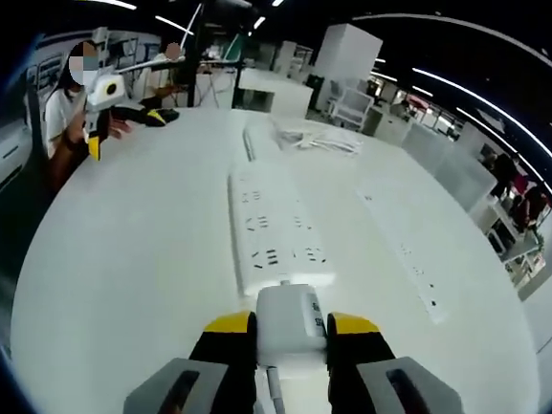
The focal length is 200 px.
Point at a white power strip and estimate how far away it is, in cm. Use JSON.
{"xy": [278, 247], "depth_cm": 19.7}
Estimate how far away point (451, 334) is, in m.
0.202
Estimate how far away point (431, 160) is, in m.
0.880
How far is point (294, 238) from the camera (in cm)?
20.9
